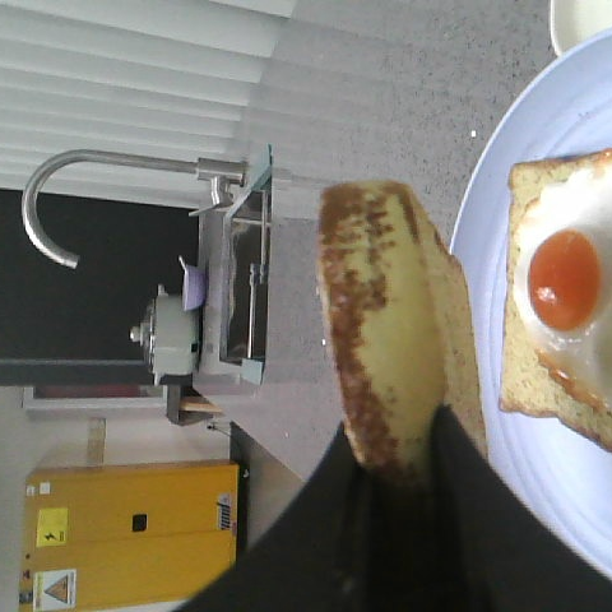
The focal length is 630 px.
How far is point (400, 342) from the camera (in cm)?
10.0
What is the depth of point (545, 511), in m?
0.280
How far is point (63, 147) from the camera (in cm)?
156.6
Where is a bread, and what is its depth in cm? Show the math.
Location: (390, 281)
Edges: (375, 181), (425, 484)
Apparent size = √((425 - 375)² + (484 - 181)²) = 307 px
True size ≈ 5.3 cm
Distance from the camera = focal length · true size / apparent size = 630 · 5.3 / 307 = 10.9 cm
